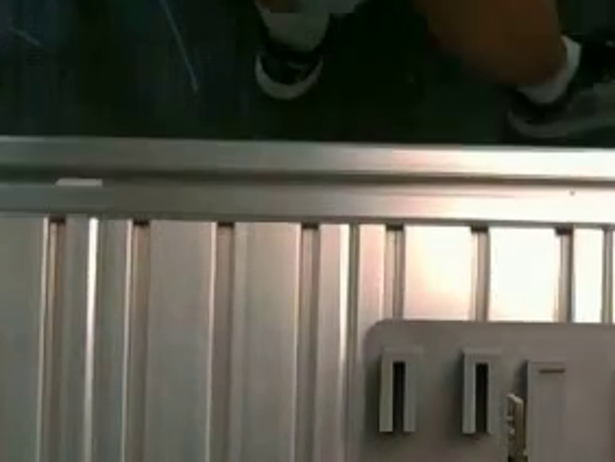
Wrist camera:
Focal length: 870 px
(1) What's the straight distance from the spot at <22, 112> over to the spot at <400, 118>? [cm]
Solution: The distance is about 52.8 cm.
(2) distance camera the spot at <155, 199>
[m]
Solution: About 0.425 m.
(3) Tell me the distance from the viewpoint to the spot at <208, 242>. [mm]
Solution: I'd estimate 418 mm.
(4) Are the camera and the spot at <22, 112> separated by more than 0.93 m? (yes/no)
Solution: yes
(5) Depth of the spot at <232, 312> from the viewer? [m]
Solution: I'd say 0.412 m.
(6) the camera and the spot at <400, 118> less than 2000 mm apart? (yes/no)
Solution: yes
